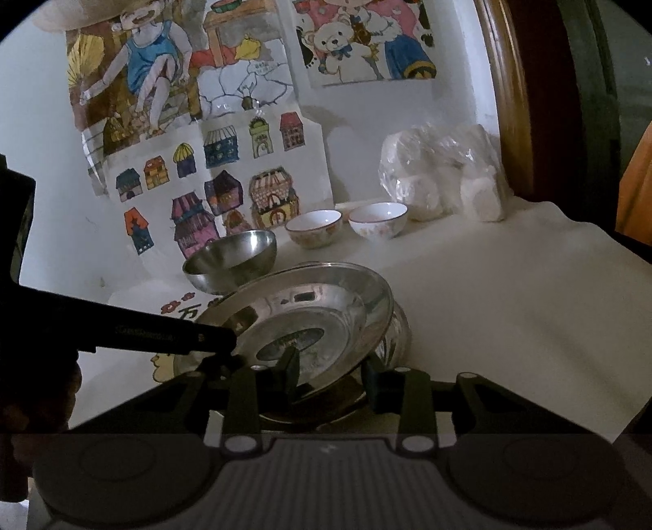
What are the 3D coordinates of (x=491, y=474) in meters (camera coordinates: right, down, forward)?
(0.030, 0.035, 0.041)

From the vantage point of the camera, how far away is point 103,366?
0.917 feet

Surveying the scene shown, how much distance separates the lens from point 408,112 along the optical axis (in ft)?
1.552

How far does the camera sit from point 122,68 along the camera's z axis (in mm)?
301

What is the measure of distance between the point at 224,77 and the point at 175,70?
0.083m

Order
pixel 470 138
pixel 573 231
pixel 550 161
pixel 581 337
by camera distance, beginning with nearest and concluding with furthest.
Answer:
pixel 581 337 → pixel 573 231 → pixel 470 138 → pixel 550 161

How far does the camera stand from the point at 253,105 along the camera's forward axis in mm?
405

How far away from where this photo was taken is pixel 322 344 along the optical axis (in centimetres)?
18.0

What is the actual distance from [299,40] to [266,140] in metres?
0.185

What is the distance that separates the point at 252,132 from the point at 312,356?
0.391m

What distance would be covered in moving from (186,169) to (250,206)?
0.124m

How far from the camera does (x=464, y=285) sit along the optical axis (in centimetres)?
29.0

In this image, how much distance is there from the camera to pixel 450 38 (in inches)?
16.38

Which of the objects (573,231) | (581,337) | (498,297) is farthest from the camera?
(573,231)

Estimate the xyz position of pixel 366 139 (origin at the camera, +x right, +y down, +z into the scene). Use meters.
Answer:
(0.063, -0.247, 0.478)

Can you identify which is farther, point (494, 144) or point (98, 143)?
point (494, 144)

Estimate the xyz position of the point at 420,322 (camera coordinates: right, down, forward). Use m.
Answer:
(0.081, 0.035, 0.259)

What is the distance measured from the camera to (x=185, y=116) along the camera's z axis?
0.380m

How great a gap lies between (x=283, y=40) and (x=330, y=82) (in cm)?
11.0

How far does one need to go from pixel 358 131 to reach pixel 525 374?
445 millimetres

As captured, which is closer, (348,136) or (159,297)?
(159,297)

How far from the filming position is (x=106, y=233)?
414 millimetres

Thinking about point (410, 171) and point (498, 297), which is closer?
point (498, 297)
